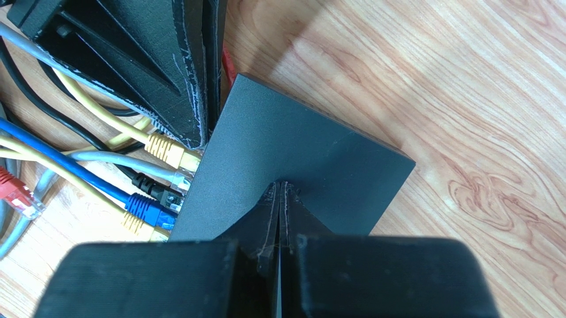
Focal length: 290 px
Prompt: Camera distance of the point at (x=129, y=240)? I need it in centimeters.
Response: about 21.8 centimeters

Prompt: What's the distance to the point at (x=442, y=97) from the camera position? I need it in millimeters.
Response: about 155 millimeters

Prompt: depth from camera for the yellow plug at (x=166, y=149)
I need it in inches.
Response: about 6.9 inches

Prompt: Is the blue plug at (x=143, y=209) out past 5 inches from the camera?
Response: yes

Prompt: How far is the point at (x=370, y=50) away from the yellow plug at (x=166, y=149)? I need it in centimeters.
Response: about 13.2 centimeters

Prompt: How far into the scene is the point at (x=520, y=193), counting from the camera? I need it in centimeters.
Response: about 16.1 centimeters

